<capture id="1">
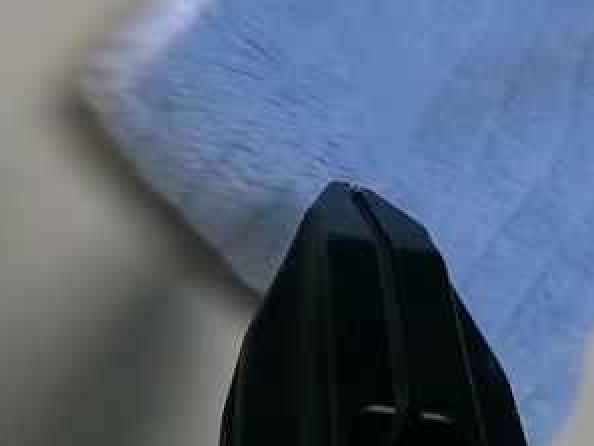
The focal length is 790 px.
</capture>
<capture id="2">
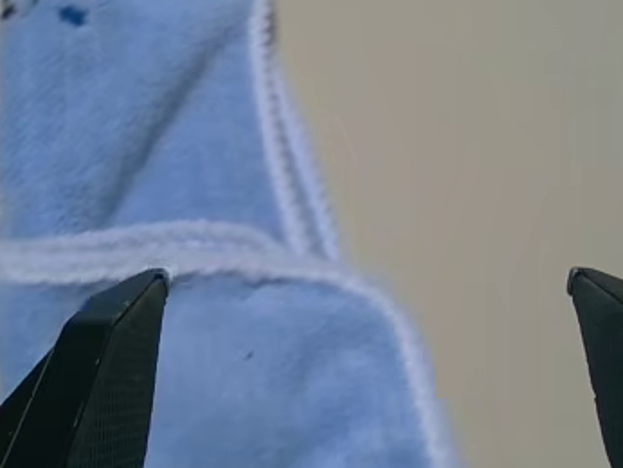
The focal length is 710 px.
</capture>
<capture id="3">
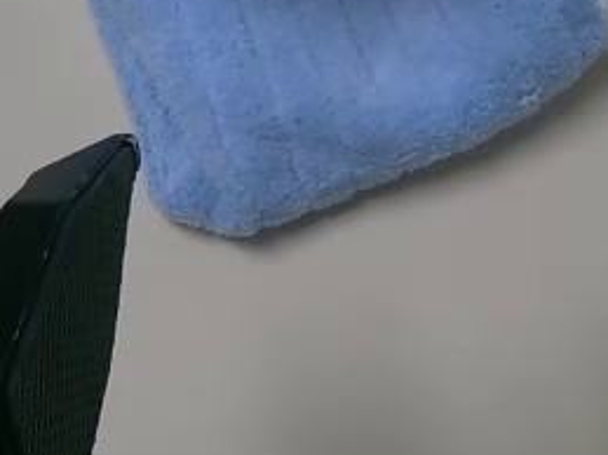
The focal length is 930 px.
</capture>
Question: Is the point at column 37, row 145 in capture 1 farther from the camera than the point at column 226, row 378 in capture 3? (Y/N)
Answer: N.

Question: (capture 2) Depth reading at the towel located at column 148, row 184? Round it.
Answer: 0.26 meters.

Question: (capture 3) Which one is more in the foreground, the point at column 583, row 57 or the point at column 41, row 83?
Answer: The point at column 583, row 57.

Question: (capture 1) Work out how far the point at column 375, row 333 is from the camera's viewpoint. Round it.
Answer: 0.09 meters.

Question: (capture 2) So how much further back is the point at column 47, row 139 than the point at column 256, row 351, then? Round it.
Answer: 0.03 meters.

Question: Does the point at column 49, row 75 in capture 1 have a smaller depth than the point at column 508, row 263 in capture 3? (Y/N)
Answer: Y.

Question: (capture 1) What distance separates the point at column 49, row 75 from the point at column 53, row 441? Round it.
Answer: 0.09 meters.

